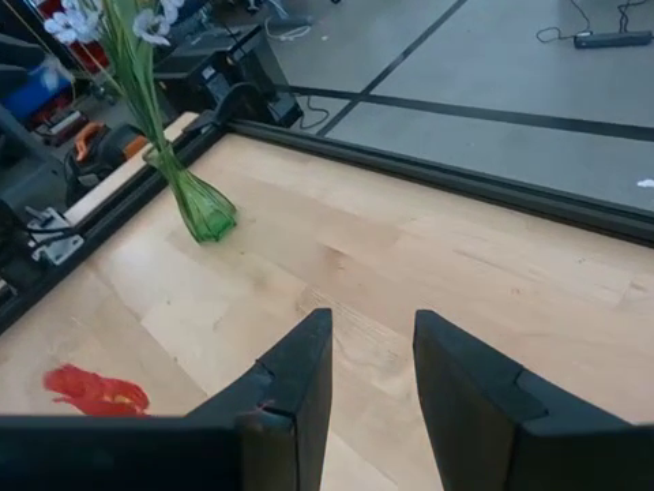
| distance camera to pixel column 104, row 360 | 19 inches |
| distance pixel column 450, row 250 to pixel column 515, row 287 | 3 inches |
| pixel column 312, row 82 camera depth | 109 inches |
